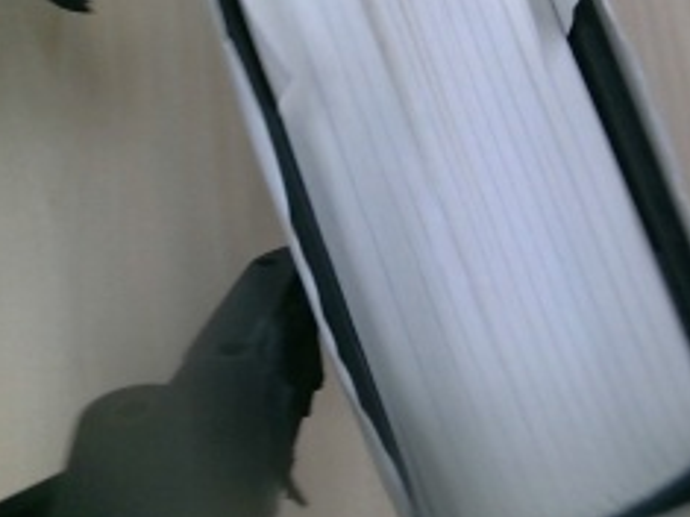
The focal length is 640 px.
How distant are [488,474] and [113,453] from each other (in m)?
0.041

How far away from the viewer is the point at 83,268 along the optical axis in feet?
0.940

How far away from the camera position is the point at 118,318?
281 mm

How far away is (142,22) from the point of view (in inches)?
12.19

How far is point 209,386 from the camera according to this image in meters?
0.073

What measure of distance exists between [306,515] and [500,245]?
21.5cm

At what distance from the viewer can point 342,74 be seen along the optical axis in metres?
0.080

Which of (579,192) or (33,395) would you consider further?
(33,395)

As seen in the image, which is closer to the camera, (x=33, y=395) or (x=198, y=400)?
(x=198, y=400)

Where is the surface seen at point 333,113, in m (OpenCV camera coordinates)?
(-0.001, -0.018, 0.080)

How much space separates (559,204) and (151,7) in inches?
11.23

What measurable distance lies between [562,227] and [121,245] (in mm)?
245

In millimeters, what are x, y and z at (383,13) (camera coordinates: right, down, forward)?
(5, -31, 79)

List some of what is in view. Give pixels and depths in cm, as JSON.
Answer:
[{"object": "book", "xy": [488, 224], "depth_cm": 7.6}]

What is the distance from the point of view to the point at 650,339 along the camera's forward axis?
73 mm

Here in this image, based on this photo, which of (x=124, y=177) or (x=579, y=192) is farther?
(x=124, y=177)

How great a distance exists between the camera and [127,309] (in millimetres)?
282

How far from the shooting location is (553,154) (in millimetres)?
76
